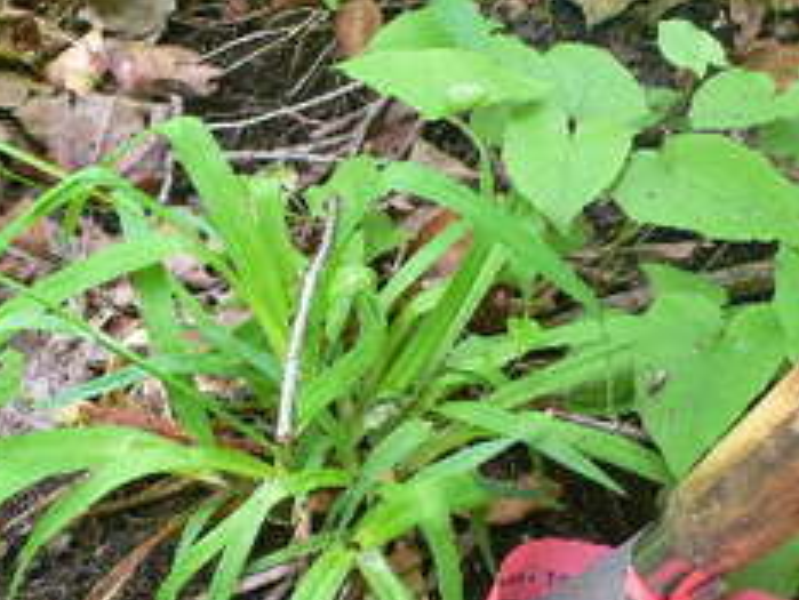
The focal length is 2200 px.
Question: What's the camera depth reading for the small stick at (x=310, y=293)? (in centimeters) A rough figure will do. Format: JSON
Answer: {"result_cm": 81}

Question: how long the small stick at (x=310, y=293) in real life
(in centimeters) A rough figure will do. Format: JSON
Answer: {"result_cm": 13}

